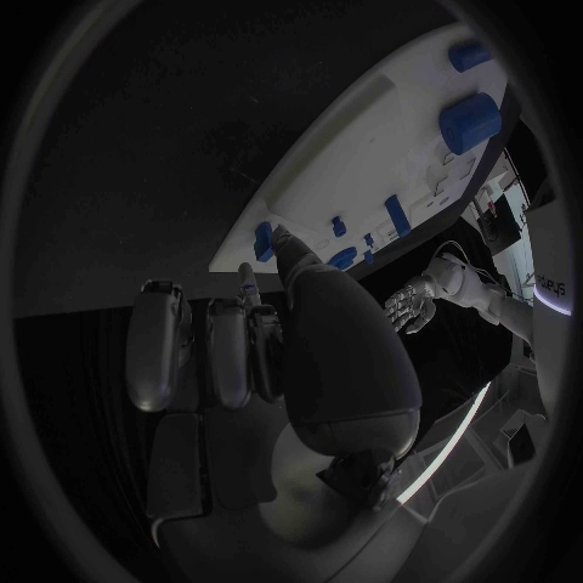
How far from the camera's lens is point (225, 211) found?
0.429 ft

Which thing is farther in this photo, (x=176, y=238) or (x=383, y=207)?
(x=383, y=207)

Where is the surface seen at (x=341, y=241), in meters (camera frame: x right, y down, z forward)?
(0.088, -0.066, 0.251)

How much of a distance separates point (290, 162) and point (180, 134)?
0.075m

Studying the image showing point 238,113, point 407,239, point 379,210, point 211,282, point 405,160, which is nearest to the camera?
point 238,113

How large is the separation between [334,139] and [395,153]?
6.3cm

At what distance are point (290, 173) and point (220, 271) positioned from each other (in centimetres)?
13.8

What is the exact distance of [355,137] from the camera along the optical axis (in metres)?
0.081

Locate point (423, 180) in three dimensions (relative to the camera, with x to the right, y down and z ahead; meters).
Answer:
(0.181, -0.119, 0.153)

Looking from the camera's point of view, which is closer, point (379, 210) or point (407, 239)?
point (379, 210)

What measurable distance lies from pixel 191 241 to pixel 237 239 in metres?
0.047

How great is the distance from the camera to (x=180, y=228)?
122 millimetres

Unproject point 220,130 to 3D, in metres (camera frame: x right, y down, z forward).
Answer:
(-0.039, -0.076, 0.073)

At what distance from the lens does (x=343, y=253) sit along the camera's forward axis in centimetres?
29.5

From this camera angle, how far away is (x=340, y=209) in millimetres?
150

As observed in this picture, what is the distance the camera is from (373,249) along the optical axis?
36.5 centimetres

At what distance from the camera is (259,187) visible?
0.404 feet

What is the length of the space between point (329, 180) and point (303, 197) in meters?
0.023

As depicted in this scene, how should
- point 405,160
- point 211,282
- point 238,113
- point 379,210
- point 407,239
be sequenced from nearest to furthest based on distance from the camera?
point 238,113, point 405,160, point 379,210, point 211,282, point 407,239

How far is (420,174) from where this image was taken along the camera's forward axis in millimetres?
141

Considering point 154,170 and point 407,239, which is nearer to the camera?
point 154,170

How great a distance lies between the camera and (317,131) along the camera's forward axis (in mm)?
89
